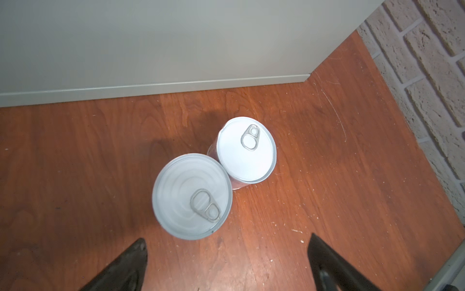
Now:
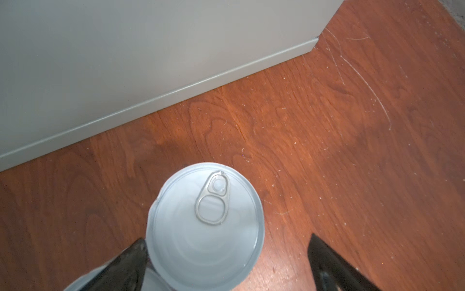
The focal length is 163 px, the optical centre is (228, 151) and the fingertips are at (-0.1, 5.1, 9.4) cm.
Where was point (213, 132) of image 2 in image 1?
[239, 113]
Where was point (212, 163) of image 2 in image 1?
[251, 119]
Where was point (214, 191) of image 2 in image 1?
[251, 133]
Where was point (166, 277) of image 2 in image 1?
[227, 168]
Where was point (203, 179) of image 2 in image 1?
[246, 126]
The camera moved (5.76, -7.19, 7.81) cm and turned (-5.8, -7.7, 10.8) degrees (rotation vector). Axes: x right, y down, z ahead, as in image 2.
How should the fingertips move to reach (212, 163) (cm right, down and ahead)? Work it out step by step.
In image 1: (251, 119)
Lens distortion: small
Corrected for the turn = (251, 119) rotated by (5.8, 7.7, -10.8) degrees = (266, 94)
Disparity in y = 94 - 163 = -69 px
Pixels from centre = 94 - 151 = -57 px
Depth = (focal length * move down - pixels from centre * move ahead) / disparity = (163 * (-7.19) - (-57) * 7.81) / (-69) = (-1171.97 - (-445.17)) / (-69) = -726.8 / (-69) = 10.5 cm
Right of the camera = (x - centre x) * depth / focal length = (212 - 228) * 10.5 / 163 = -1.0 cm
Down from the camera = (y - centre y) * depth / focal length = (163 - 151) * 10.5 / 163 = 0.8 cm
Offset = (right, down, depth) - fingertips = (-1.0, 0.8, 10.5) - (-0.1, 5.1, 9.4) = (-0.9, -4.3, 1.1) cm
Would closing now pinch that exact spot? no
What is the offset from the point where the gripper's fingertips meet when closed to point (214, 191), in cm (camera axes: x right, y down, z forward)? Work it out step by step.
In image 1: (251, 133)
Lens distortion: small
Corrected for the turn = (251, 133) rotated by (5.8, 7.7, -10.8) degrees = (269, 109)
Disparity in y = 109 - 191 = -82 px
Pixels from centre = 109 - 151 = -42 px
Depth = (focal length * move down - pixels from centre * move ahead) / disparity = (163 * (-7.19) - (-42) * 7.81) / (-82) = (-1171.97 - (-328.02)) / (-82) = -843.95 / (-82) = 10.3 cm
Right of the camera ~ -0.9 cm
Down from the camera ~ 2.3 cm
Offset = (right, down, depth) - fingertips = (-0.9, 2.3, 10.3) - (-0.1, 5.1, 9.4) = (-0.8, -2.8, 0.9) cm
Would closing now pinch that exact spot? no
